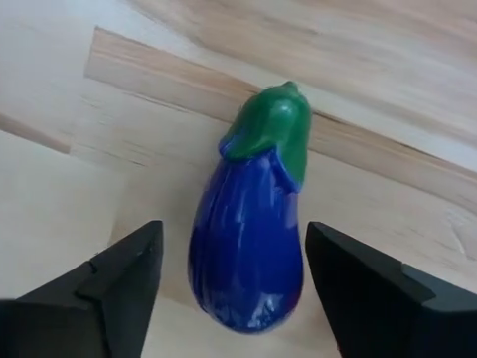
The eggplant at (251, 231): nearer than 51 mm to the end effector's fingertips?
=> yes
